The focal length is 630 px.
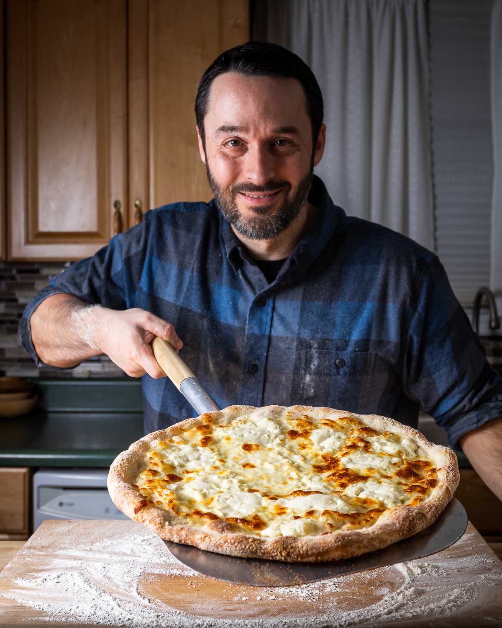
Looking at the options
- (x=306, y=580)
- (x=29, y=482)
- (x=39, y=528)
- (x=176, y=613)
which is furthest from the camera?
(x=29, y=482)

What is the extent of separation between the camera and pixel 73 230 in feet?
8.49

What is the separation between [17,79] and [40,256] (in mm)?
718

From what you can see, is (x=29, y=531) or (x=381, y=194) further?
(x=381, y=194)

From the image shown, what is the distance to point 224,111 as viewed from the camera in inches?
60.5

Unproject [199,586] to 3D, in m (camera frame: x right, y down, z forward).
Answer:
(-0.09, 0.50, 1.16)

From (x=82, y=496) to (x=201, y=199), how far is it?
3.95 feet

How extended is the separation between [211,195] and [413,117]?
1168 mm

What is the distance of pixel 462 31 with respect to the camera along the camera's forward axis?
306 centimetres

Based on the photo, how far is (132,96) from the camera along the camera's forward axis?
2.53m

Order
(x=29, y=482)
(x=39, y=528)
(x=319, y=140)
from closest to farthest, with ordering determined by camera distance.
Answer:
(x=39, y=528), (x=319, y=140), (x=29, y=482)

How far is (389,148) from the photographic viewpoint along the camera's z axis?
305cm

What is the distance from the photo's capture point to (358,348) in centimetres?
167

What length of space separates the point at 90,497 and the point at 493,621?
1.50 m

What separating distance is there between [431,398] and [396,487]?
0.59m

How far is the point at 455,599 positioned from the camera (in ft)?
3.70

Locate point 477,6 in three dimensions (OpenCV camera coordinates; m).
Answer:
(1.10, -1.49, 3.05)

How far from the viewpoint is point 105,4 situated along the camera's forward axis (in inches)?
98.8

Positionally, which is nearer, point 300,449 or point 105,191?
point 300,449

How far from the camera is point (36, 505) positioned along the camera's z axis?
2.20 meters

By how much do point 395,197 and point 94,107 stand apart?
57.2 inches

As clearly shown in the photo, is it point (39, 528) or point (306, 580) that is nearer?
point (306, 580)

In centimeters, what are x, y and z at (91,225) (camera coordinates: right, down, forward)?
(-65, -36, 258)
